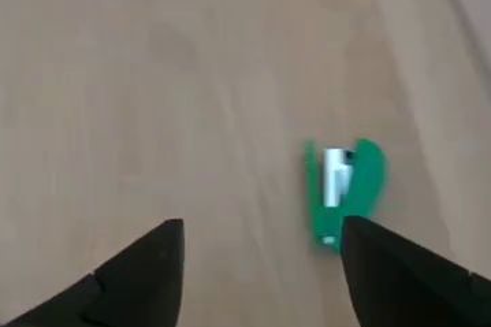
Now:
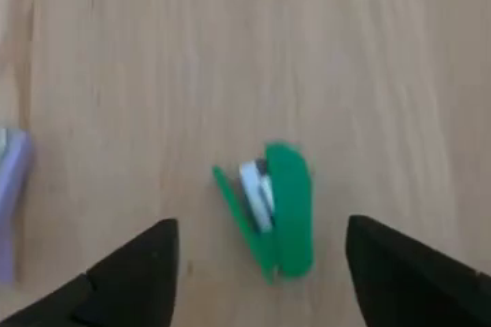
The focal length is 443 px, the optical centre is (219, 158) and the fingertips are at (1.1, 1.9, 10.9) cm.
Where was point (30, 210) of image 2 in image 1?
out of view
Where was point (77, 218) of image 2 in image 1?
[1, 305]
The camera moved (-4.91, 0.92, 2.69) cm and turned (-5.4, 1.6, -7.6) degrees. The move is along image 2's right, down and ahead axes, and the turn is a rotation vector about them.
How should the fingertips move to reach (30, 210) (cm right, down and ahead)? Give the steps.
Match in image 1: out of view, so can't triangulate
Depth ≈ 14.7 cm
Right of the camera = (x - centre x) · depth / focal length = (30 - 219) · 14.7 / 443 = -6.3 cm
Down from the camera = (y - centre y) · depth / focal length = (210 - 158) · 14.7 / 443 = 1.7 cm
Offset = (right, down, depth) - fingertips = (-6.3, 1.7, 14.7) - (1.1, 1.9, 10.9) = (-7.4, -0.2, 3.8) cm
Would the fingertips close on that exact spot? no
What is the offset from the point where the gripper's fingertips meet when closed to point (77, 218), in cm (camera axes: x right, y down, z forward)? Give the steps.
Match in image 1: (1, 305)
Lens distortion: small
Corrected for the turn = (1, 305) rotated by (5.4, -1.6, 7.6) degrees = (-24, 232)
Disparity in x = -24 - 77 = -101 px
Pixels from centre = -24 - 219 = -243 px
Depth = (focal length · move right - pixels from centre · move ahead) / disparity = (443 · (-4.91) - (-243) · 2.69) / (-101) = (-2175.13 - (-653.67)) / (-101) = -1521.46 / (-101) = 15.1 cm
Right of the camera = (x - centre x) · depth / focal length = (77 - 219) · 15.1 / 443 = -4.8 cm
Down from the camera = (y - centre y) · depth / focal length = (218 - 158) · 15.1 / 443 = 2.0 cm
Offset = (right, down, depth) - fingertips = (-4.8, 2.0, 15.1) - (1.1, 1.9, 10.9) = (-5.9, 0.1, 4.2) cm
Would the fingertips close on that exact spot? no
